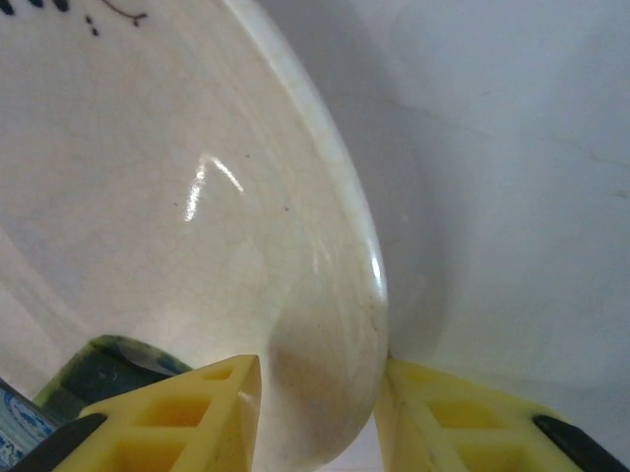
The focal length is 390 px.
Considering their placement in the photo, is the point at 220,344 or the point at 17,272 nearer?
the point at 220,344

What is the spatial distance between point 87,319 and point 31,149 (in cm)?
5.5

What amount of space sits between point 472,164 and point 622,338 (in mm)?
41

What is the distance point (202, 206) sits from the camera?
8.9 cm

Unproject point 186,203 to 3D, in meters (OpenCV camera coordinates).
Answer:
(-0.030, -0.008, 0.090)

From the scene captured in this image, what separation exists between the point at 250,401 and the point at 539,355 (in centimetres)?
5.9

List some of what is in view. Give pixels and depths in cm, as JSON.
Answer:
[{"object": "cream plate", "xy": [196, 198], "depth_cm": 8.8}]

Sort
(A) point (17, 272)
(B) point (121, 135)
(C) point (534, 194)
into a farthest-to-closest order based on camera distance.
(A) point (17, 272), (B) point (121, 135), (C) point (534, 194)

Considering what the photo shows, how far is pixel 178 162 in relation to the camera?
0.282 ft

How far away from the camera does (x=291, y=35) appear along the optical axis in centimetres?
6.3

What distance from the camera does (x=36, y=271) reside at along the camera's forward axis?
0.123m

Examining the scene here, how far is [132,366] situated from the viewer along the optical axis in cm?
12.2

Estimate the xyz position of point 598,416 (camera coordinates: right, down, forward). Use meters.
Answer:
(0.057, 0.036, 0.077)

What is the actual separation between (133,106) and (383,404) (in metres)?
0.085

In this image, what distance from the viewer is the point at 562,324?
70 millimetres

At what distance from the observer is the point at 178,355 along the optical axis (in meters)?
0.110

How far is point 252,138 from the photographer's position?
73 mm

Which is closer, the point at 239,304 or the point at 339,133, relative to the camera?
the point at 339,133
